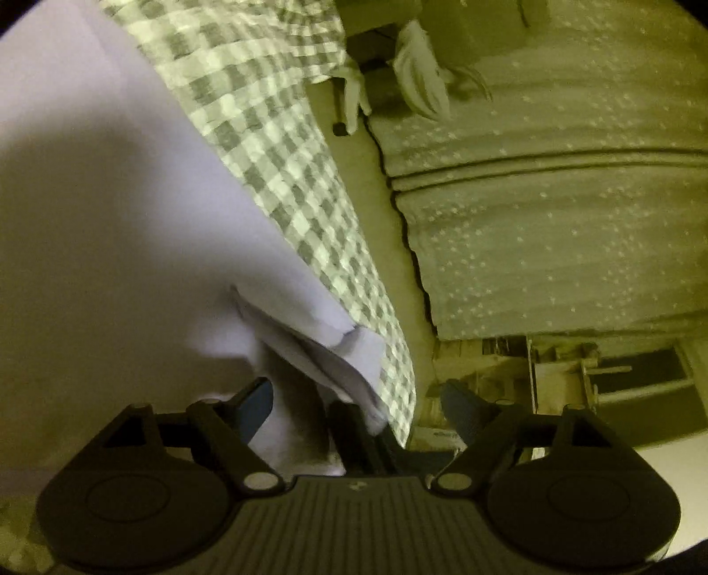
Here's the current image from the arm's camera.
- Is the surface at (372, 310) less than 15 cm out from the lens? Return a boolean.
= False
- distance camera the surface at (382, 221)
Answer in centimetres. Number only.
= 166.3
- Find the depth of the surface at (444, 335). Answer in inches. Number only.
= 92.2
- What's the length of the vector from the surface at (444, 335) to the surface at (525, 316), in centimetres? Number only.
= 60.4
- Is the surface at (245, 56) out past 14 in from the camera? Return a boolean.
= False
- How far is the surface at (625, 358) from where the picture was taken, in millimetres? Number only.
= 1984
